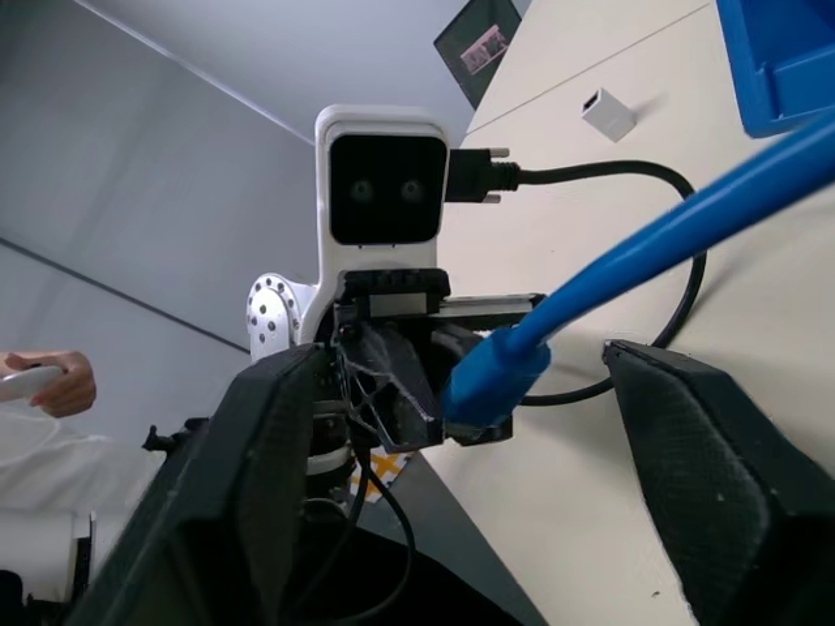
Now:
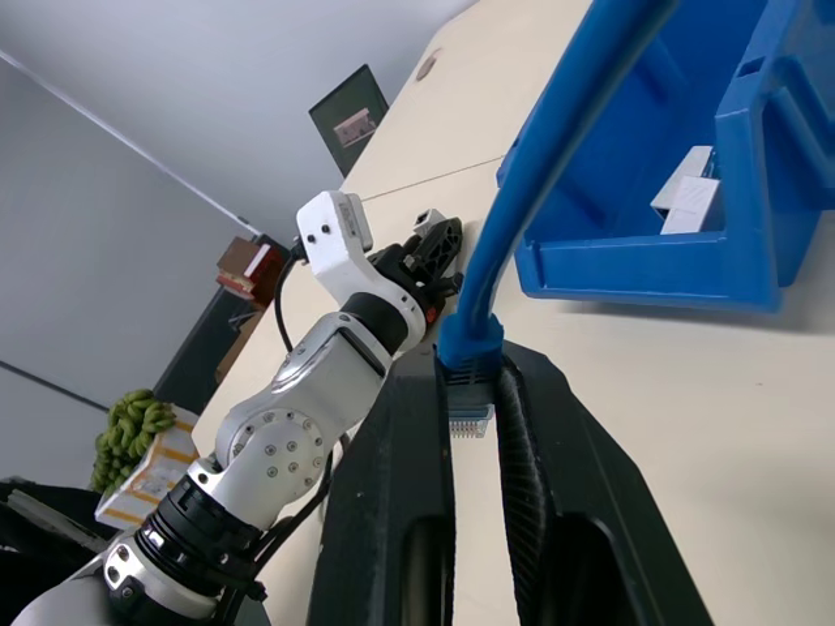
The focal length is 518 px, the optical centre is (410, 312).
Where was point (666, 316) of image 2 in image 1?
out of view
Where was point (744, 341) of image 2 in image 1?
out of view
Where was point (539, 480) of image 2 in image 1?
on the gripper
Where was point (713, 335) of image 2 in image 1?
out of view
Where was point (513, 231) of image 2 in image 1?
on the gripper
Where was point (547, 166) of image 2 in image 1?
on the gripper
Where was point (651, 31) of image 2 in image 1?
on the gripper
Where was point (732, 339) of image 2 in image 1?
out of view
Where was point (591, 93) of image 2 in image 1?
on the gripper
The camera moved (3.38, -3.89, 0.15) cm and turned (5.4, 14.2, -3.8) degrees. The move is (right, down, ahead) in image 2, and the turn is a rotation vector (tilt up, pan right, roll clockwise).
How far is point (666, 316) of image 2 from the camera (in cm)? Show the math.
Same point in image 1: out of view, so can't triangulate
Depth by eye ≈ 23.8 cm
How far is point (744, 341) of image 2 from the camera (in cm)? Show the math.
Same point in image 1: out of view, so can't triangulate
Depth by eye ≈ 20.8 cm
